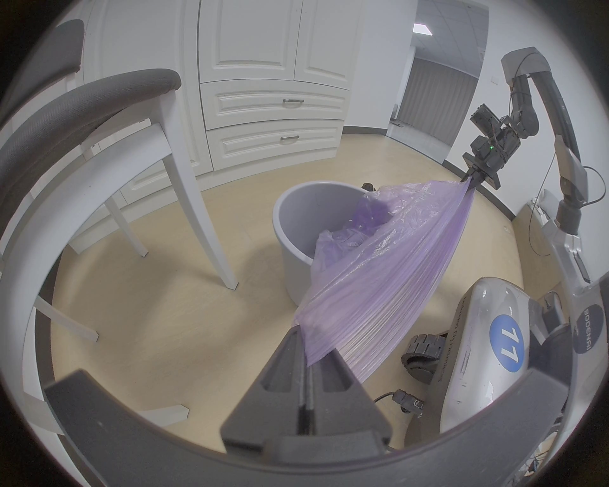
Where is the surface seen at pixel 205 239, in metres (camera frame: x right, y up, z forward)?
(-0.167, 0.009, 0.253)

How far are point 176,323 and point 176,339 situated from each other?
0.041 metres

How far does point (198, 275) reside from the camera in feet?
1.366

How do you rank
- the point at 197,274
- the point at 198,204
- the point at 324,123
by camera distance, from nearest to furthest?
the point at 198,204
the point at 197,274
the point at 324,123

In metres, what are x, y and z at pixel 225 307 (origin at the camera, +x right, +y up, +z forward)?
(-0.197, -0.156, 0.370)

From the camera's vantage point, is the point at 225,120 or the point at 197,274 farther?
the point at 225,120

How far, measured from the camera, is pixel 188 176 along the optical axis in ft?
0.575

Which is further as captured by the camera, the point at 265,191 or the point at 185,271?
the point at 265,191

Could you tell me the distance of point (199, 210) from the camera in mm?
216

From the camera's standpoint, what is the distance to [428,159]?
1601 millimetres

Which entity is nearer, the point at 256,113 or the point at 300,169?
the point at 256,113

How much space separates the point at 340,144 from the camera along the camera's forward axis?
1300 mm

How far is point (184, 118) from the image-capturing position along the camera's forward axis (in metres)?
0.415

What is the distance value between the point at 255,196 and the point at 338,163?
63.7cm

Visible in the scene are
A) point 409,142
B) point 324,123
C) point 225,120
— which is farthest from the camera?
point 409,142

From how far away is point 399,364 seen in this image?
0.309 m

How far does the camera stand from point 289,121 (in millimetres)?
678

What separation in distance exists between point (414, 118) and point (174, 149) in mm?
7662

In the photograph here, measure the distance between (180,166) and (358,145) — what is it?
162.7 cm

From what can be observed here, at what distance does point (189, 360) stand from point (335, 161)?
118.8 cm

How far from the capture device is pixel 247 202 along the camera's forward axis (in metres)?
0.644

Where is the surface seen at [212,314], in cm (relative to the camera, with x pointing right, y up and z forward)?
(-22.7, -17.4, 35.3)

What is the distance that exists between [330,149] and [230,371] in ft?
3.855
